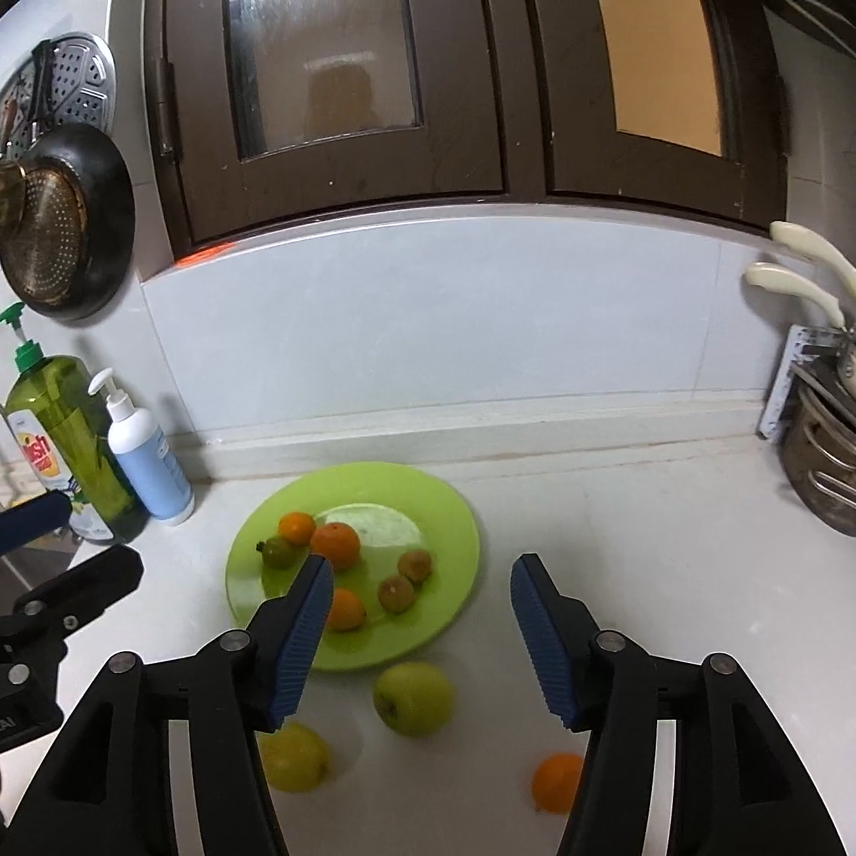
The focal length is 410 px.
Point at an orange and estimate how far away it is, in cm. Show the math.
Position in the image: (337, 542)
Opposite edges: (316, 528), (357, 560)
Size in pixels = √((357 - 316)² + (560 - 528)²) = 52 px
True size ≈ 4.1 cm
Depth = focal length × true size / size in pixels = 410 × 4.1 / 52 = 32.3 cm
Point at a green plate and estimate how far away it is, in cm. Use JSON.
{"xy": [400, 509], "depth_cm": 37.2}
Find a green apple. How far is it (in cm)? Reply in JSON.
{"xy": [410, 693], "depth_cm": 20.3}
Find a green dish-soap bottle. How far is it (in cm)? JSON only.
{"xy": [95, 488], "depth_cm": 32.1}
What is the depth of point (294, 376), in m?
0.383
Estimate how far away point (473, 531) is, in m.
0.326
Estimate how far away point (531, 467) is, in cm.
41.2
